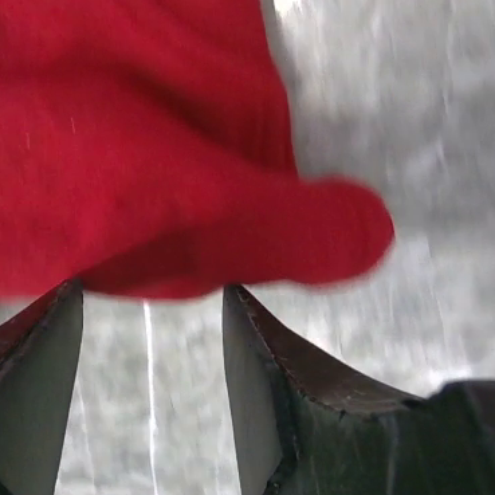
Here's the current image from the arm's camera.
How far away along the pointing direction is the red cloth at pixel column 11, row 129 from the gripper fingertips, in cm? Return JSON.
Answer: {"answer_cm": 3.5}
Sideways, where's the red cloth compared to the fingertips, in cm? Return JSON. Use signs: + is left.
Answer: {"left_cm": 4.0}
